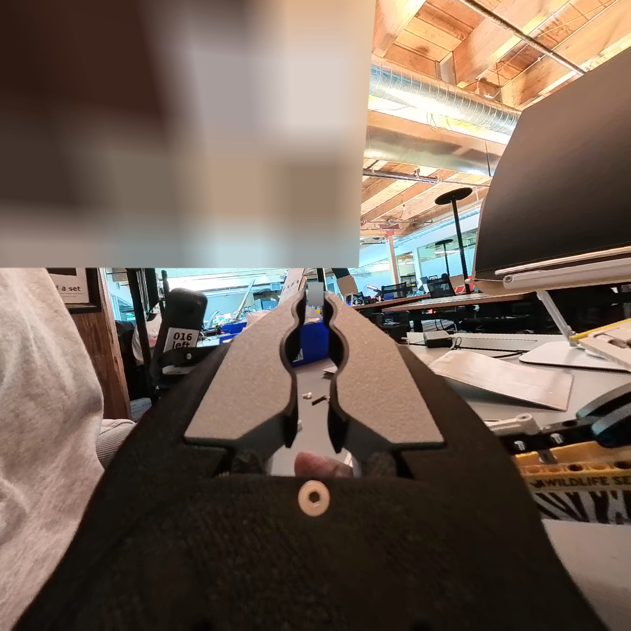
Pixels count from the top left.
Of the two, the model near (573, 463) and the spot at (587, 359), the farther is the spot at (587, 359).
The distance between the camera and the spot at (482, 43) comes out to 107.9 inches.
The z-distance from the camera to the spot at (426, 372) is 3.3 inches.
Along the camera's viewing axis, the spot at (33, 511) is 6.0 inches out.
